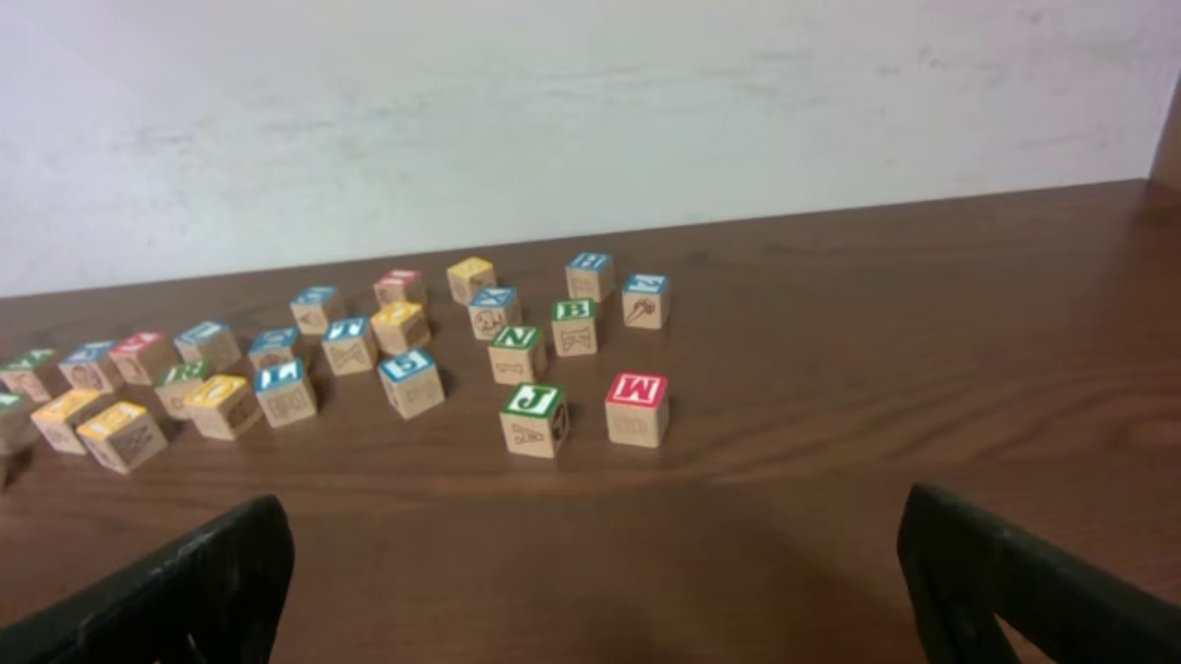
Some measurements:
Input: Which direction, right or left, gets the tan cube at (x=120, y=434) over to the blue-faced cube at (x=646, y=292)?
Output: right
Input: Which vertical direction in the frame gets the blue-faced cube at (x=646, y=292) over to the tan cube at (x=120, y=434)?
Output: down
Input: Is the blue-faced cube at (x=646, y=292) narrow enough to fit between fingers with a 0.68in opening? Return a boolean.
Output: false
